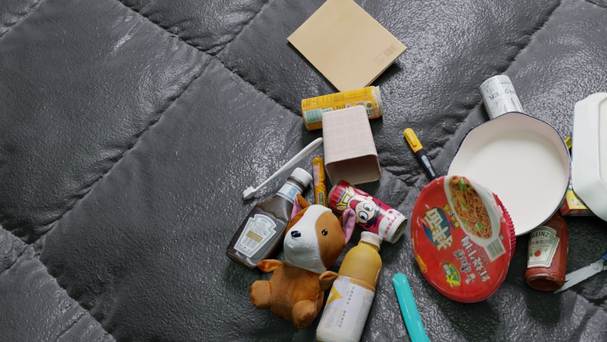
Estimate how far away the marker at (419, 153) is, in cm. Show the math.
Opposite edges: (405, 128), (435, 179)
Physical span across the line of sight ~ 10.3 cm
Span in pixels = sqrt((435 - 405)**2 + (179 - 128)**2) = 59 px
Focal length ~ 530 px
Depth = focal length * physical span / span in pixels = 530 * 10.3 / 59 = 92.5 cm
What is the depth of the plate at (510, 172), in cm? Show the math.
Opposite edges: (469, 130), (558, 208)
Physical span across the line of sight ~ 18.7 cm
Span in pixels = sqrt((558 - 469)**2 + (208 - 130)**2) = 118 px
Depth = focal length * physical span / span in pixels = 530 * 18.7 / 118 = 84.0 cm
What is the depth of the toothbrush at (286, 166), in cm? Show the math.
Opposite edges: (243, 197), (321, 137)
Physical span across the line of sight ~ 17.6 cm
Span in pixels = sqrt((321 - 243)**2 + (197 - 137)**2) = 98 px
Depth = focal length * physical span / span in pixels = 530 * 17.6 / 98 = 95.2 cm
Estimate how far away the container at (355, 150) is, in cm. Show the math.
Opposite edges: (340, 109), (355, 185)
Physical span across the line of sight ~ 13.5 cm
Span in pixels = sqrt((355 - 340)**2 + (185 - 109)**2) = 77 px
Depth = focal length * physical span / span in pixels = 530 * 13.5 / 77 = 92.9 cm
